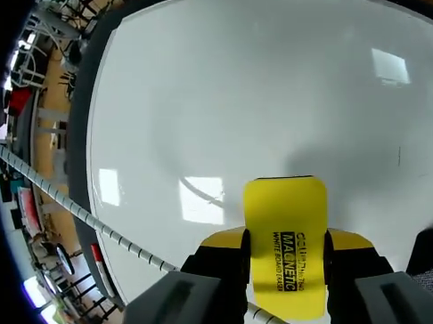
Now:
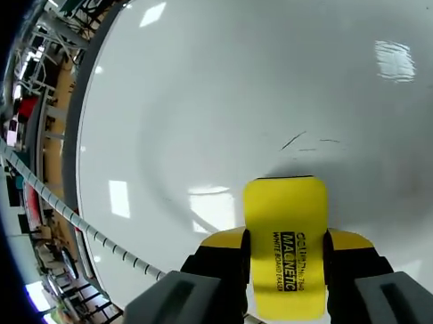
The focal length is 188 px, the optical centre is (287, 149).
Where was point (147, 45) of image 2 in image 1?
[155, 101]
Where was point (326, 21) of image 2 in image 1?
[348, 109]
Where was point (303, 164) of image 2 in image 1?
hidden
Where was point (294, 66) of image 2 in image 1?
[315, 163]
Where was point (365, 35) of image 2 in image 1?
[380, 125]
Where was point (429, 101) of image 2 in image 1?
[418, 185]
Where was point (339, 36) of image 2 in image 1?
[357, 129]
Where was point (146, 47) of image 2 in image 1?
[154, 104]
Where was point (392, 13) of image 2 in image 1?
[409, 91]
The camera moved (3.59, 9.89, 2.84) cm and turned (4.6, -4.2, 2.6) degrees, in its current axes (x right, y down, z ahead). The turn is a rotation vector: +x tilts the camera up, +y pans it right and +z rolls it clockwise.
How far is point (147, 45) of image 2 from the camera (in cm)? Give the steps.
Same point in image 1: (155, 101)
Lens distortion: too large to triangulate
Depth ≈ 16.5 cm
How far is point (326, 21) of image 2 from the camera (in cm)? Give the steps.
Same point in image 1: (348, 109)
Lens distortion: too large to triangulate
Depth ≈ 15.5 cm
